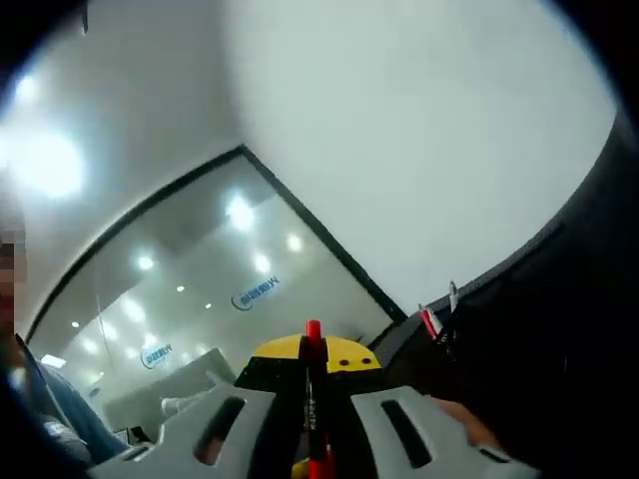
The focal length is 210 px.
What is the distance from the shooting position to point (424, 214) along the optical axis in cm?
51.9

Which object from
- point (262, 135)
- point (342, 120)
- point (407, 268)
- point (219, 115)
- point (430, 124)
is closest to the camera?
point (430, 124)

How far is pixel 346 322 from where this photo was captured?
0.887m

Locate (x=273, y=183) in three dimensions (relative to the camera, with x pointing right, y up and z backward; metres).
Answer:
(-0.275, 0.344, -1.259)

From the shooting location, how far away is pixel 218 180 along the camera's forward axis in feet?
4.251

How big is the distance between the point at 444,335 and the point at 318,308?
0.786m

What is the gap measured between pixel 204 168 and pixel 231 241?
2.414 ft

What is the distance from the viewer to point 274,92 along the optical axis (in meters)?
0.734

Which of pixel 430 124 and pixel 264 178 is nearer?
pixel 430 124

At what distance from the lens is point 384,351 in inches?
24.71

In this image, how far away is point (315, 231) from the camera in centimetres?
110.7

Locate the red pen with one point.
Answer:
(312, 399)

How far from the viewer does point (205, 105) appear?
104.7 cm

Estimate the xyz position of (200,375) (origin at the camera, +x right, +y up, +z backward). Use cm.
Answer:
(-53.7, -62.8, -70.4)

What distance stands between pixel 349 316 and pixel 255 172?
3.547 ft

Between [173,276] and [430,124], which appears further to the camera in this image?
[173,276]

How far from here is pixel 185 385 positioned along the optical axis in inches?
26.00

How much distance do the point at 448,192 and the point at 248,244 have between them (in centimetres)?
93.6
